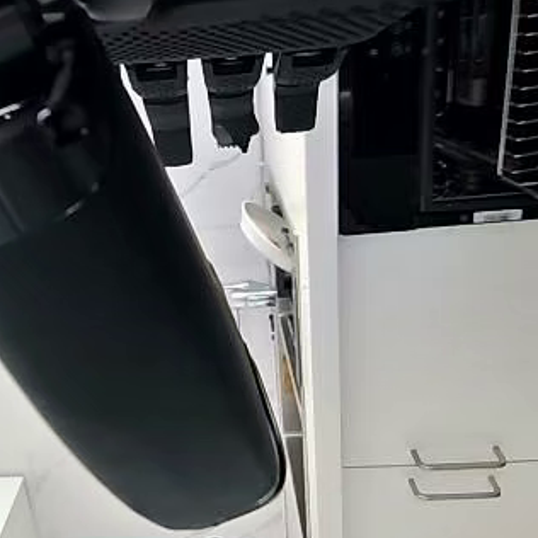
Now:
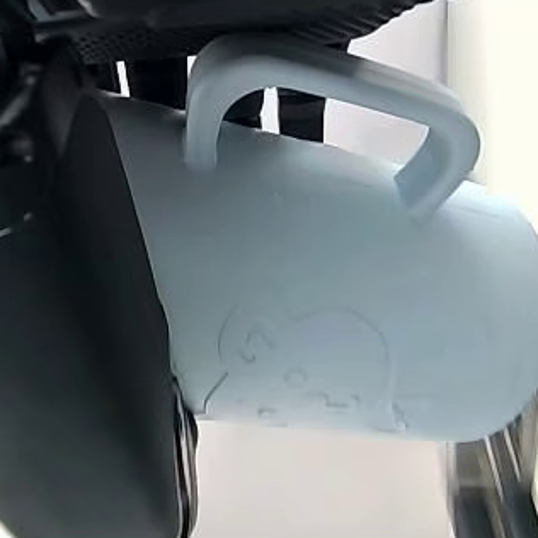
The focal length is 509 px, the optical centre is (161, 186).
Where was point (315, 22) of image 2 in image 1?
on the gripper
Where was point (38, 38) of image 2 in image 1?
on the gripper
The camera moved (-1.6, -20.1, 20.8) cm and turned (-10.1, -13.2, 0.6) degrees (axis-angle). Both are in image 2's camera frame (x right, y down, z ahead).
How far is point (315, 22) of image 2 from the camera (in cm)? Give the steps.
Same point in image 1: it moves with the camera, so can't triangulate
Estimated depth ~ 7.8 cm
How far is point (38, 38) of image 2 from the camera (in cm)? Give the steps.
Same point in image 1: it moves with the camera, so can't triangulate
Estimated depth ~ 6.2 cm
